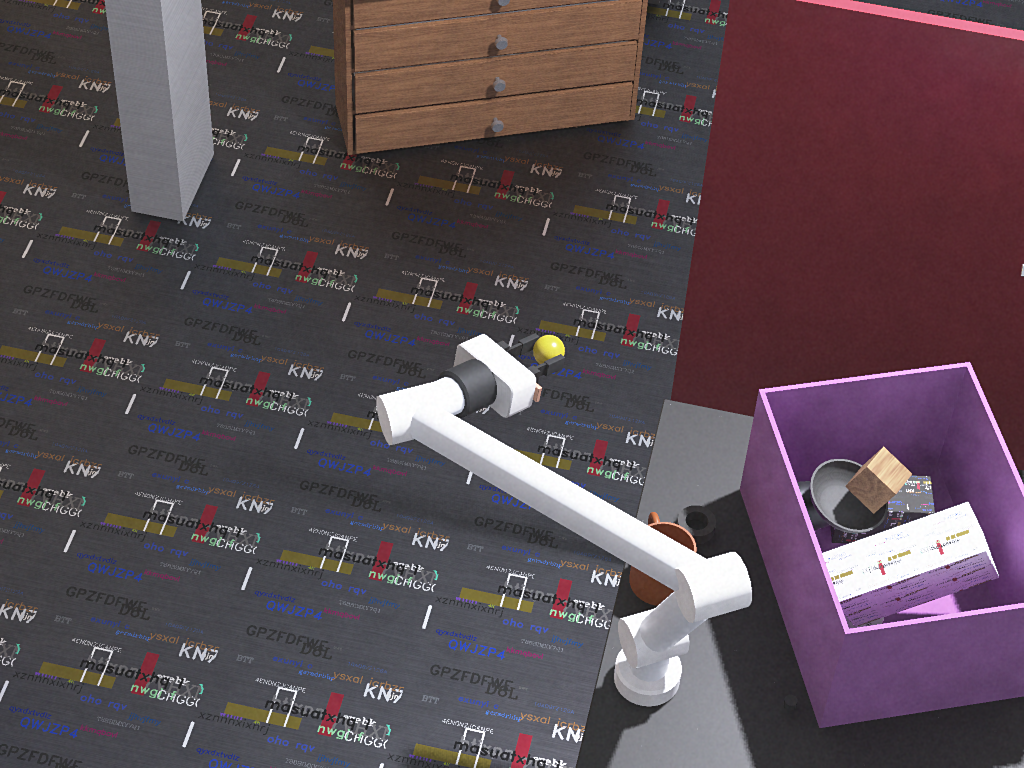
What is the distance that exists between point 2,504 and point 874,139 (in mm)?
1846

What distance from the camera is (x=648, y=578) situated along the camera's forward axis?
2.99 metres

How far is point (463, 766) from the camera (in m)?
3.84

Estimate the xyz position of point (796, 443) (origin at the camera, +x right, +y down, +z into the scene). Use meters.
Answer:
(0.396, 0.083, 3.099)

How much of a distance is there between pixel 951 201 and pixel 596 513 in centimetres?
91.8

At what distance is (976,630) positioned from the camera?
9.203 feet

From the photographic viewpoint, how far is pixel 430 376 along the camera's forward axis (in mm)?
4411

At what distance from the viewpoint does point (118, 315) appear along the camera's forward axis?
14.704ft

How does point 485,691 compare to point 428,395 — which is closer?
point 428,395

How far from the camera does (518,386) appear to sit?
290.6 centimetres

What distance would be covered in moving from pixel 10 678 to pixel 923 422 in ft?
5.67

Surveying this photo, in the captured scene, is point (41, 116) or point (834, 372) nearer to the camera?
point (834, 372)

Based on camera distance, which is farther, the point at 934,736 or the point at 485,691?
the point at 485,691

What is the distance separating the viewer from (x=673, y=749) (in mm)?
2886

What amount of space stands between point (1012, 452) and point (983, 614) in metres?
0.93

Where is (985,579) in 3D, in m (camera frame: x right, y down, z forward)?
(0.624, 0.258, 2.934)

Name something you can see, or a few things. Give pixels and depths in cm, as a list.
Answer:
- ball (547, 348): 299.3 cm
- bowl (841, 499): 298.3 cm

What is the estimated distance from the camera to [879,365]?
357.4 cm
